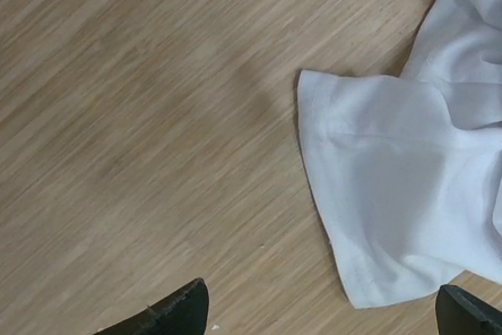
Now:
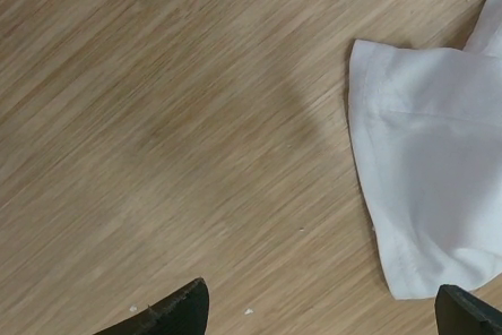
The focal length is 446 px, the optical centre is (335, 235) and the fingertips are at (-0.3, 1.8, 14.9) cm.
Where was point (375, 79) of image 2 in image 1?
[321, 105]
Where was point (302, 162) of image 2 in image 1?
[258, 183]
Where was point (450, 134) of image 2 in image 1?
[391, 151]
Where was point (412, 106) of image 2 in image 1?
[356, 128]
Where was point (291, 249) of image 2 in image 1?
[253, 265]
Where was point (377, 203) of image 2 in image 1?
[331, 218]
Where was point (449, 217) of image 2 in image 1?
[397, 228]
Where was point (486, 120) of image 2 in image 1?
[421, 138]
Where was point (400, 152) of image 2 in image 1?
[349, 169]
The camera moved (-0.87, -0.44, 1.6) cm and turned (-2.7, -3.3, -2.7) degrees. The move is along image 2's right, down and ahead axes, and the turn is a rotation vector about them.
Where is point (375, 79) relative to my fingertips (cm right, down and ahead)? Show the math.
Match in image 1: (321, 105)
Lens distortion: small
Corrected for the turn = (321, 105) rotated by (2.7, 3.3, 2.7) degrees = (353, 82)
Parallax in x = 353 - 375 = -22 px
Pixels from centre = 353 - 335 = 18 px
Depth = (focal length * move right - pixels from centre * move ahead) / parallax = (446 * (-0.87) - 18 * 1.6) / (-22) = (-388.02 - 28.8) / (-22) = -416.82 / (-22) = 18.9 cm
Right of the camera = (x - centre x) * depth / focal length = (375 - 335) * 18.9 / 446 = 1.7 cm
Down from the camera = (y - centre y) * depth / focal length = (79 - 235) * 18.9 / 446 = -6.6 cm
From the fingertips = (right, down, depth) - fingertips = (1.7, -6.6, 18.9) - (-0.3, 1.8, 14.9) = (2.0, -8.4, 4.0) cm
Between the fingers? no
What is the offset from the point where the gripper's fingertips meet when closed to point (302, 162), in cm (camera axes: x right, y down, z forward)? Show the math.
Match in image 1: (258, 183)
Lens distortion: small
Corrected for the turn = (258, 183) rotated by (2.7, 3.3, 2.7) degrees = (287, 159)
Parallax in x = 287 - 302 = -15 px
Pixels from centre = 287 - 335 = -48 px
Depth = (focal length * move right - pixels from centre * move ahead) / parallax = (446 * (-0.87) - (-48) * 1.6) / (-15) = (-388.02 - (-76.8)) / (-15) = -311.22 / (-15) = 20.7 cm
Right of the camera = (x - centre x) * depth / focal length = (302 - 335) * 20.7 / 446 = -1.5 cm
Down from the camera = (y - centre y) * depth / focal length = (162 - 235) * 20.7 / 446 = -3.4 cm
From the fingertips = (right, down, depth) - fingertips = (-1.5, -3.4, 20.7) - (-0.3, 1.8, 14.9) = (-1.2, -5.2, 5.8) cm
Between the fingers? no
